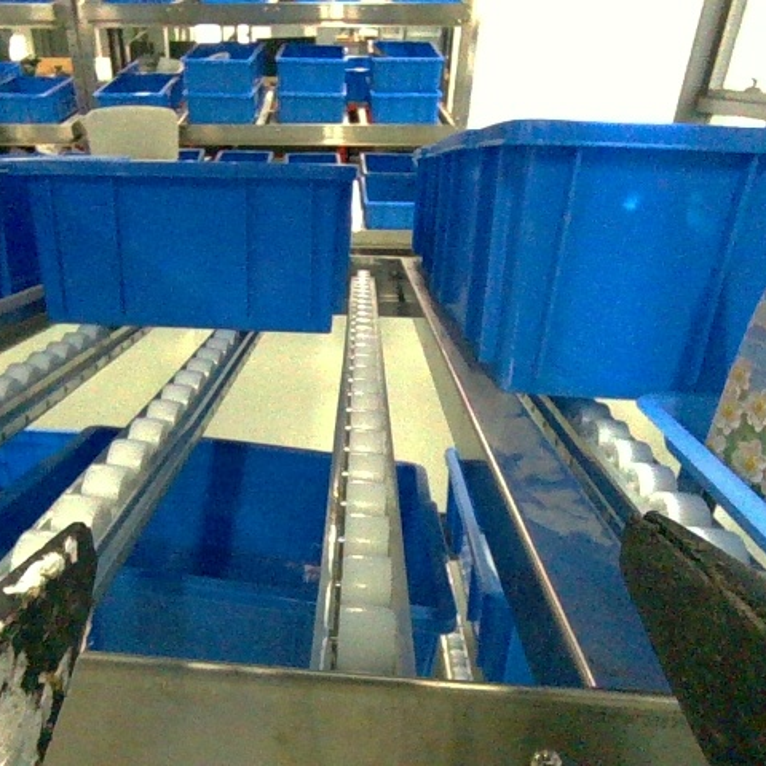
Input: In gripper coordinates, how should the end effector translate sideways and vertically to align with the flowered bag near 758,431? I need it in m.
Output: right by 0.212 meters; down by 0.103 meters
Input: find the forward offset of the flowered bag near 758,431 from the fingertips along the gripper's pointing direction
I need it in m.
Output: 0.183 meters
